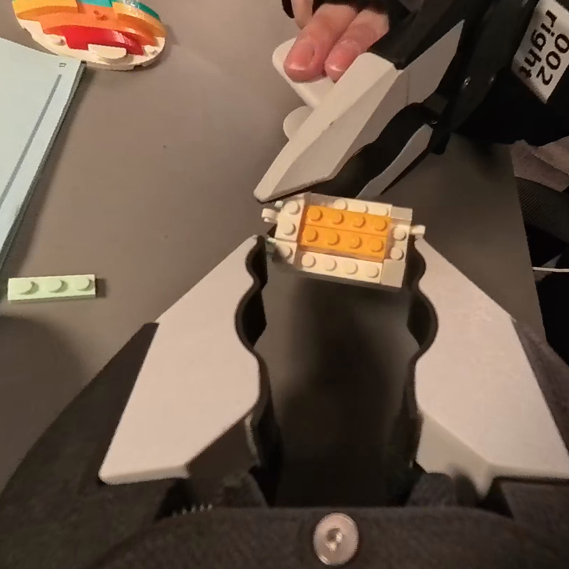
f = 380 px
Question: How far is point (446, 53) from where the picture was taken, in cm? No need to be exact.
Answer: 14 centimeters

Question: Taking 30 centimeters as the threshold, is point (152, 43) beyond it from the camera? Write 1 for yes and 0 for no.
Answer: 0

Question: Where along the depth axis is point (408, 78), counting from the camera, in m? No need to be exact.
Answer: 0.13 meters

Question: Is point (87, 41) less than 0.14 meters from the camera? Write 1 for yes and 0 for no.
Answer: 0

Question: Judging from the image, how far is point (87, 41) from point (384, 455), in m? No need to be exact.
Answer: 0.23 meters

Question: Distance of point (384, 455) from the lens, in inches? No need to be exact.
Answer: 6 inches

